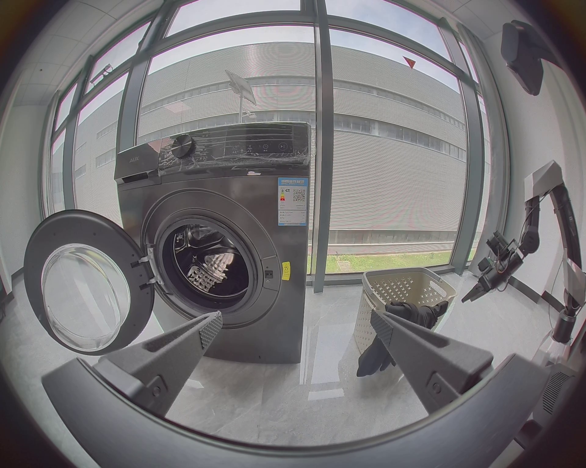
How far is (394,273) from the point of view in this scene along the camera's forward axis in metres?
0.645

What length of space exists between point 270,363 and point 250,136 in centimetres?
79.7

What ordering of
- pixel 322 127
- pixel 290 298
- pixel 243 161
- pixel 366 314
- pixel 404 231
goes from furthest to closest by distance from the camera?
pixel 404 231, pixel 322 127, pixel 366 314, pixel 290 298, pixel 243 161

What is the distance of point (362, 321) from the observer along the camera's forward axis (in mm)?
592

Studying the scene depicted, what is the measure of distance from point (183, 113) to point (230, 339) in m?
1.356

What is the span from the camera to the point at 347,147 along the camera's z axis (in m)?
0.875

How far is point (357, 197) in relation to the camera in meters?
0.984

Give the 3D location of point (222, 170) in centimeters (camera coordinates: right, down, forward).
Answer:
(-15.5, -14.2, 32.1)

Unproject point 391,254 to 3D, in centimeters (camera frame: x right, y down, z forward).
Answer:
(79.3, 16.9, 114.8)

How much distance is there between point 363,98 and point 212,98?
97.4 cm

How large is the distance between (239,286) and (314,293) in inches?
25.40

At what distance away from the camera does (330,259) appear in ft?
3.718

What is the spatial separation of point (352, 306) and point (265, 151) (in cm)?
96.1

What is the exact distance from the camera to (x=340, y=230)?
1064 millimetres

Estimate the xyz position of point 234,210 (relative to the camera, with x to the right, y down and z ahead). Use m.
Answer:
(-0.136, -0.054, 0.358)

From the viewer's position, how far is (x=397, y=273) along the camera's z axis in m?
0.646

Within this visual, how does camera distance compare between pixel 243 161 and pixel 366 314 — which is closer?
pixel 243 161

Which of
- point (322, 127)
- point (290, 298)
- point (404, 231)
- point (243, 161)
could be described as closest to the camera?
point (243, 161)

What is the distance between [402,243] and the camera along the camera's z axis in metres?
1.122

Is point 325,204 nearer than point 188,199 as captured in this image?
No

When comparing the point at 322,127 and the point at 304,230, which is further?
the point at 322,127

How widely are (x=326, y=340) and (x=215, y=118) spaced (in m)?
1.426

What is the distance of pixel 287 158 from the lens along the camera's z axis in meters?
0.315
